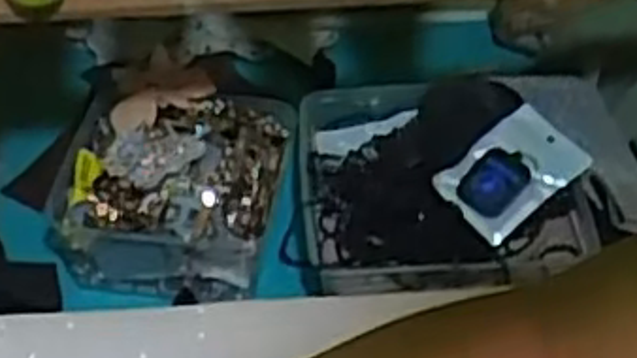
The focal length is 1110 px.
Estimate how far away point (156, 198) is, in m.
0.809
